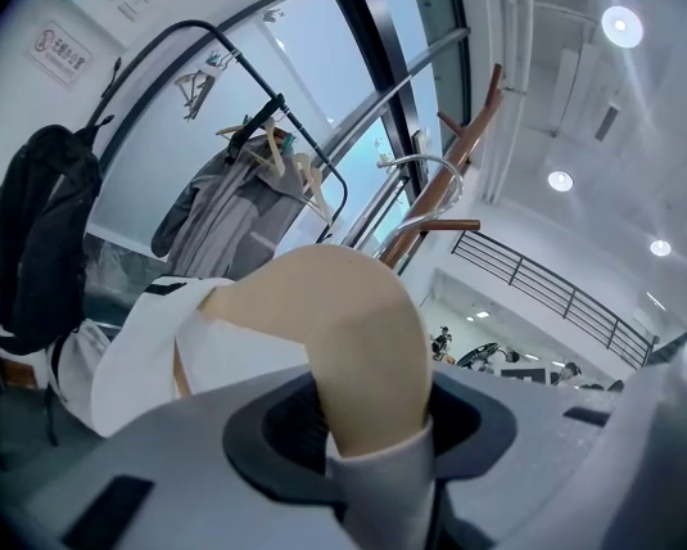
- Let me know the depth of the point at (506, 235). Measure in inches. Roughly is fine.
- About 147 in
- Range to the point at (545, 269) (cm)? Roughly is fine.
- About 311 cm
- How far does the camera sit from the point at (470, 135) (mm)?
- About 261 mm
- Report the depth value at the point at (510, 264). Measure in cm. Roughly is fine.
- About 355 cm
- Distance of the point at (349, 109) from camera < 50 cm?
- No
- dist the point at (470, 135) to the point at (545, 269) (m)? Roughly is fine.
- About 5.26 m
